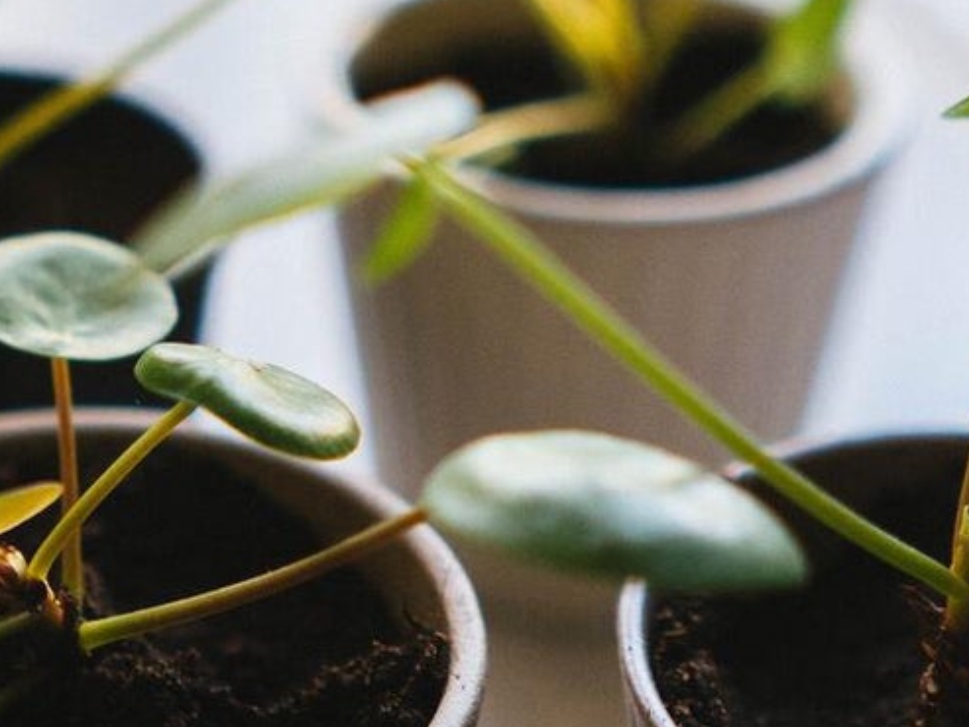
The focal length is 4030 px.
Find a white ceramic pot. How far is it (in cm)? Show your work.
Location: (631, 256)
Opposite edges: (356, 340), (865, 213)
Apparent size = √((865 - 356)² + (340 - 213)²) = 525 px
Actual size ≈ 6.1 cm
Depth = focal length · actual size / apparent size = 4030 · 6.1 / 525 = 46.8 cm
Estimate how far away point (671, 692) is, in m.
0.38
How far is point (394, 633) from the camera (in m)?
0.39
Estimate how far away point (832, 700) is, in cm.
38.9
